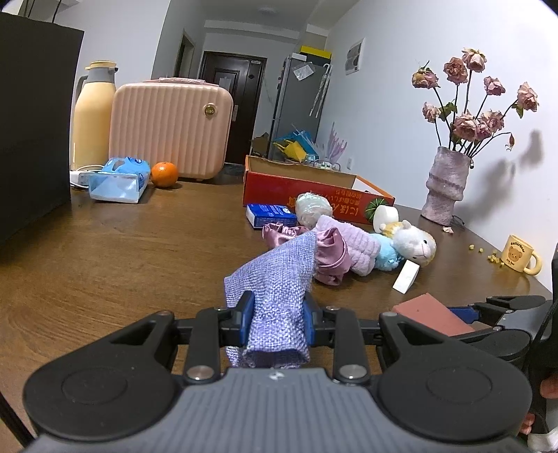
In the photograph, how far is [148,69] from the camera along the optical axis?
209.8 cm

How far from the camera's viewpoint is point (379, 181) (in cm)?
156.1

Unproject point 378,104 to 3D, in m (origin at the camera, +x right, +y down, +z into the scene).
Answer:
(0.718, -0.910, 1.596)

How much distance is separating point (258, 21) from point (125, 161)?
4.48 metres

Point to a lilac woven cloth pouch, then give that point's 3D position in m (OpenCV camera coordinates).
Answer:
[279, 279], at (0.001, 0.026, 0.143)

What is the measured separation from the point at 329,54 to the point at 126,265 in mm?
3479

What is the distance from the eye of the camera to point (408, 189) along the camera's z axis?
1247 millimetres

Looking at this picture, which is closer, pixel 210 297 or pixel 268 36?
pixel 210 297

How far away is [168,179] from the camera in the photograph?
20.56 inches

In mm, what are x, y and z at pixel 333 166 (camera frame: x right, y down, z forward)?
(487, -575, 2184)

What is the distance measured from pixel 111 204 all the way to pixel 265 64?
4.75m

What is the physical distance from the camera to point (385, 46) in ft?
4.75

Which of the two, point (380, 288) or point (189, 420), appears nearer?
point (189, 420)

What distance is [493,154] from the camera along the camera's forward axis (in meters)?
0.67

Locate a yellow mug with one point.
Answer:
(520, 258)

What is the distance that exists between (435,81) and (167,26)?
2968mm

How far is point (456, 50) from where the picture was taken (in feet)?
2.56

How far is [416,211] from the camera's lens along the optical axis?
81.7cm

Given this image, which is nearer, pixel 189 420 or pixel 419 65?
pixel 189 420
